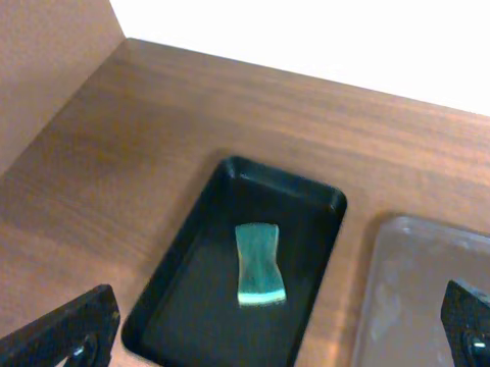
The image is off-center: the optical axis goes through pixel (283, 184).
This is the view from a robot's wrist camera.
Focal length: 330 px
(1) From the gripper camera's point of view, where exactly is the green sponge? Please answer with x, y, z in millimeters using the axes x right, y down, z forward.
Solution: [-28, 99, 400]
